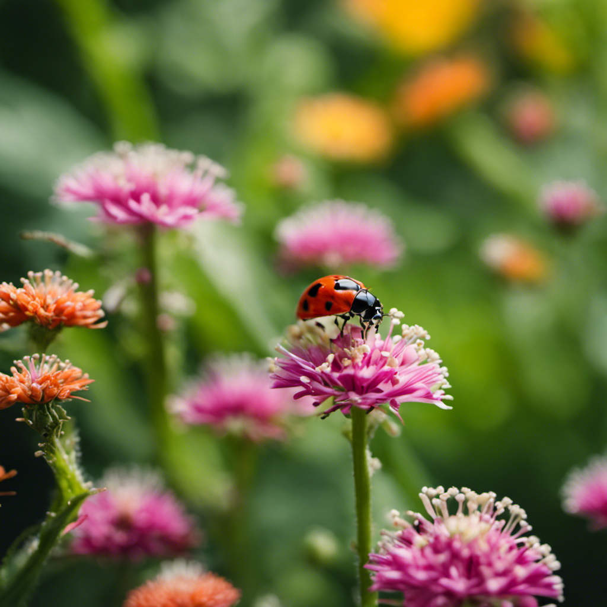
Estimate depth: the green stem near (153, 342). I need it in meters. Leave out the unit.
0.104

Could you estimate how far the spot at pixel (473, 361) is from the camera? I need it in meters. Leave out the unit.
0.151

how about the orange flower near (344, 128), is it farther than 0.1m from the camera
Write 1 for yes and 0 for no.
1

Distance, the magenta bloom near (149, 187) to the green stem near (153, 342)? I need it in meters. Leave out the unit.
0.017

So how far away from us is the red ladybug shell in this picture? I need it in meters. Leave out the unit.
0.090

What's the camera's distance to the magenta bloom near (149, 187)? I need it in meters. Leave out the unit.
0.094

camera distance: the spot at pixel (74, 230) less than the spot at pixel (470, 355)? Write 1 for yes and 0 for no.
1

